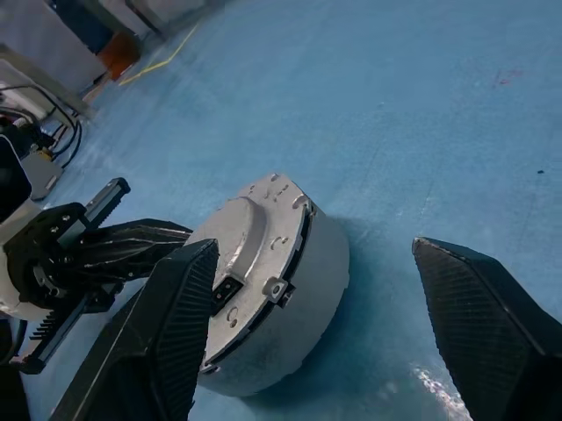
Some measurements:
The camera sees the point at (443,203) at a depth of 6 inches.
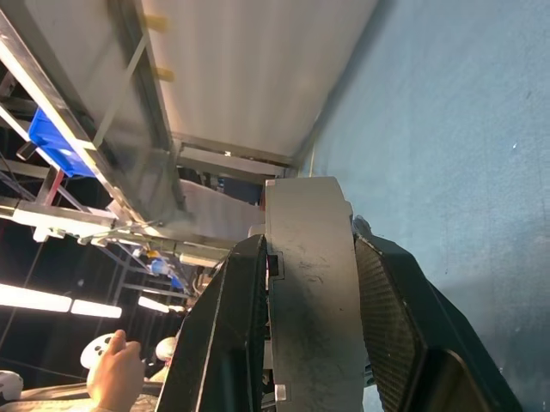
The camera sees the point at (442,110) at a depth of 11 inches.
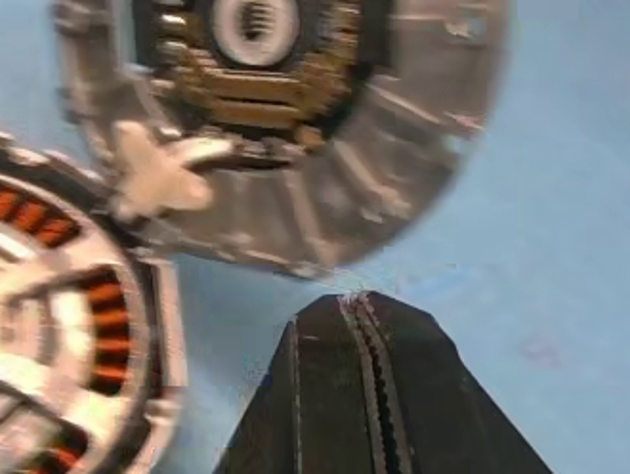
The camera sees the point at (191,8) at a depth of 6 inches.
